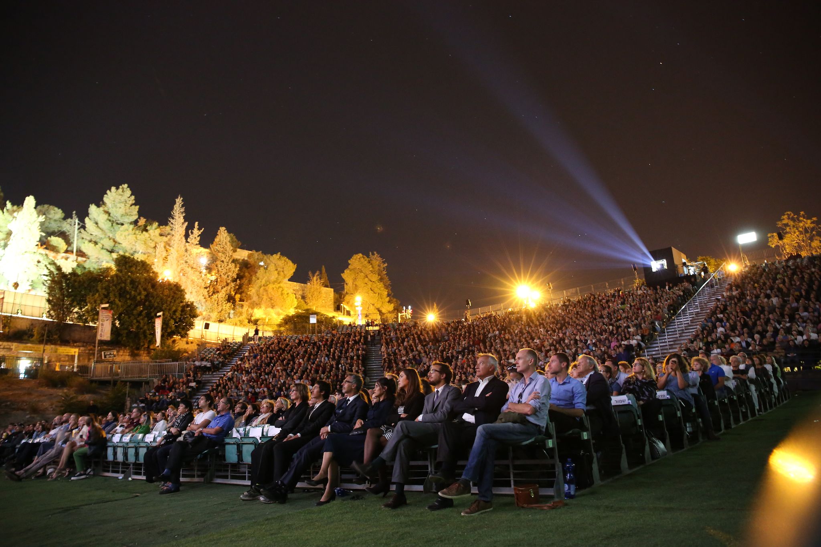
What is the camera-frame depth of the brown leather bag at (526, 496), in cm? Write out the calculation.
Edge pixels: (514, 495), (539, 495)
True span across the line of sight ≈ 19.8 cm
Span in pixels = 539 − 514 = 25 px
Focal length ≈ 520 px
Depth = focal length × true span ÷ span in pixels = 520 × 19.8 ÷ 25 = 411.8 cm
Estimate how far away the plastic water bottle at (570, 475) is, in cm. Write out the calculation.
Edge pixels: (569, 457), (570, 499)
True span across the line of sight ≈ 34.2 cm
Span in pixels = √((570 − 569)² + (499 − 457)²) = 42 px
Depth = focal length × true span ÷ span in pixels = 520 × 34.2 ÷ 42 = 423.4 cm
